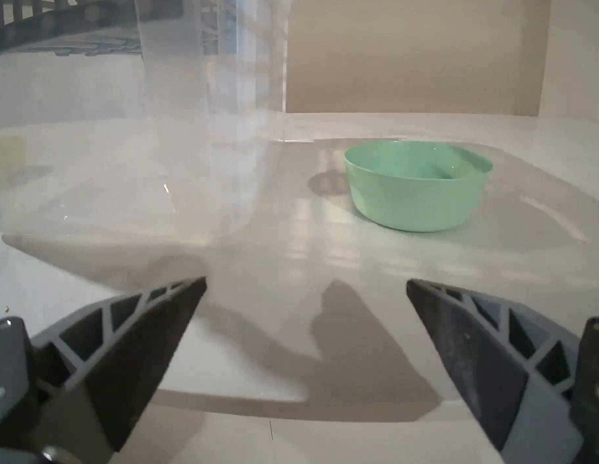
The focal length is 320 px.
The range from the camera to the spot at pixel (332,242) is 22.6 centimeters.
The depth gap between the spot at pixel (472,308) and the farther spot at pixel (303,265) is 11.9 centimeters.
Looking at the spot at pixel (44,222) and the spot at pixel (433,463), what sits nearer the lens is the spot at pixel (433,463).
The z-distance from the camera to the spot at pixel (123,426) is 7.1 centimeters.
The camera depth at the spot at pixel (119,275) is 19.5 centimeters.
